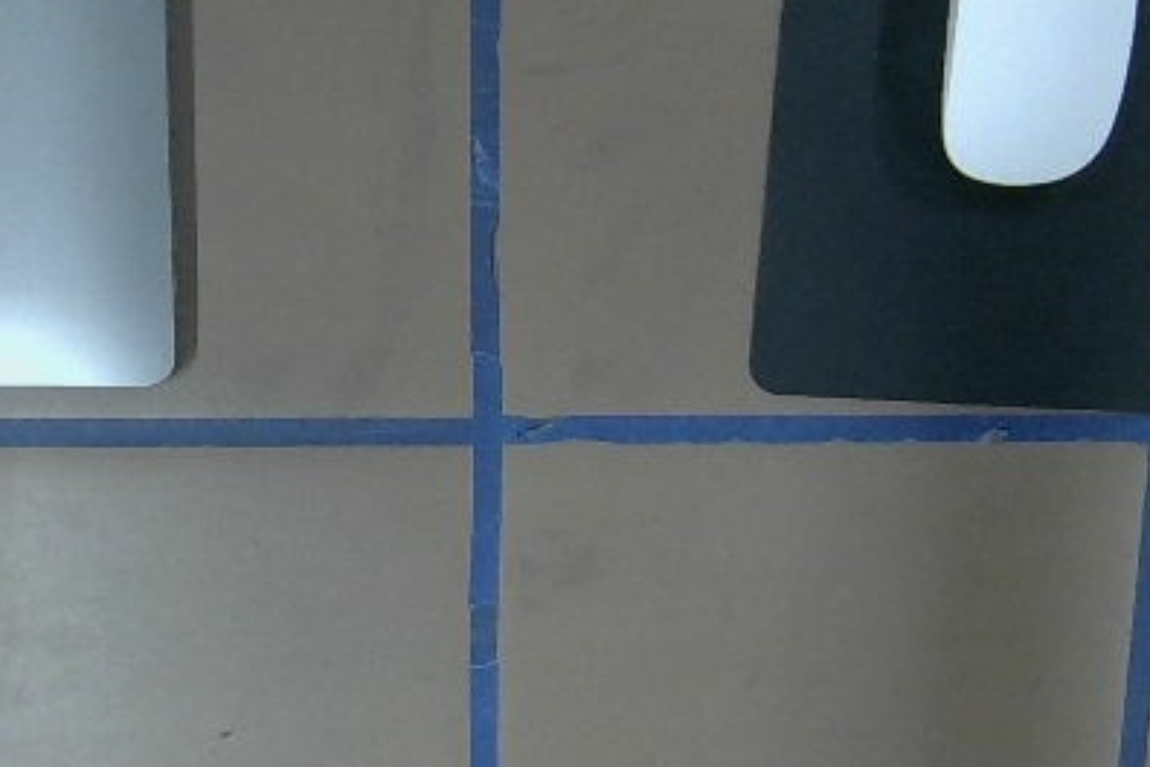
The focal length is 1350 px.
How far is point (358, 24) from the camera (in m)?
0.45
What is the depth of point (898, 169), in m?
0.46
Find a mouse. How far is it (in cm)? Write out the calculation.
Location: (1046, 1)
Endpoints: (952, 3), (1137, 18)
Span in the image = sqrt((1137 - 952)^2 + (18 - 3)^2) = 186 px
True span ≈ 6.0 cm
Distance from the camera = focal length * true span / span in the image = 1350 * 6.0 / 186 = 43.5 cm
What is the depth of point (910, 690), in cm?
48.9
